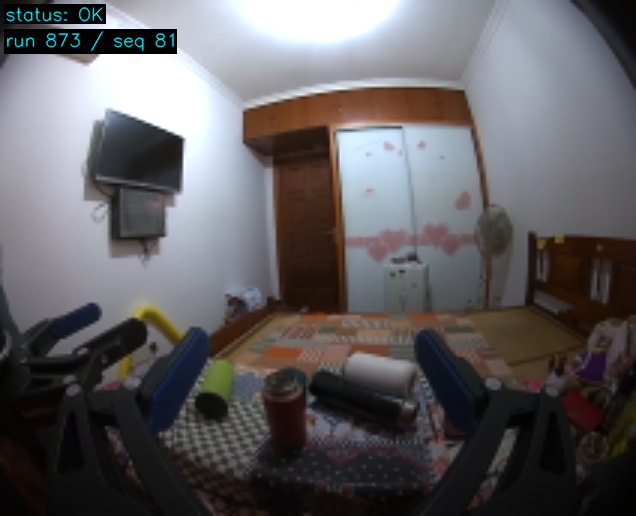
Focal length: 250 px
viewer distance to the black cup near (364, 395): 36.5 centimetres
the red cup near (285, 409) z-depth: 29.2 centimetres
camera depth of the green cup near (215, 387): 39.8 centimetres
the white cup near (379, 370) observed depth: 41.7 centimetres
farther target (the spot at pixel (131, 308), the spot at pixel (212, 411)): The spot at pixel (131, 308)
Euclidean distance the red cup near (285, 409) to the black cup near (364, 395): 14.6 centimetres
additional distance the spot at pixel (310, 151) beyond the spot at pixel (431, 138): 94.0 centimetres
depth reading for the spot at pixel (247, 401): 44.3 centimetres
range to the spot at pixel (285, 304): 323.0 centimetres
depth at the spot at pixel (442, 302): 214.4 centimetres
